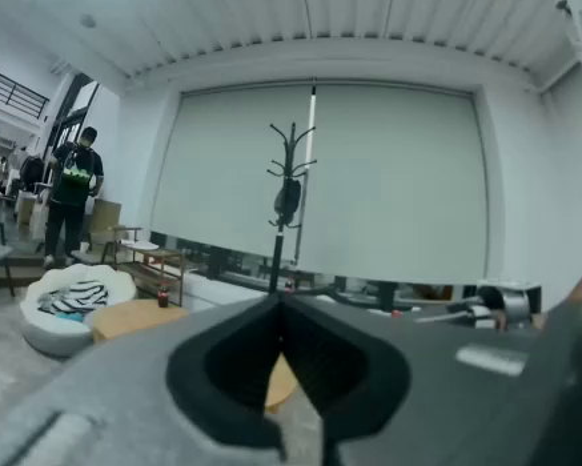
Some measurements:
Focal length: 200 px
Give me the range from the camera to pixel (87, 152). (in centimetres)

about 154.6 centimetres

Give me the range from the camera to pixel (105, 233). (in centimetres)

about 171.4 centimetres

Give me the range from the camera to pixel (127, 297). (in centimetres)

about 116.7 centimetres

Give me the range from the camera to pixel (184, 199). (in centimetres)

about 198.2 centimetres

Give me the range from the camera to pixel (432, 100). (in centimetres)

about 153.8 centimetres

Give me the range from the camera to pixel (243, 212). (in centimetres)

about 186.5 centimetres

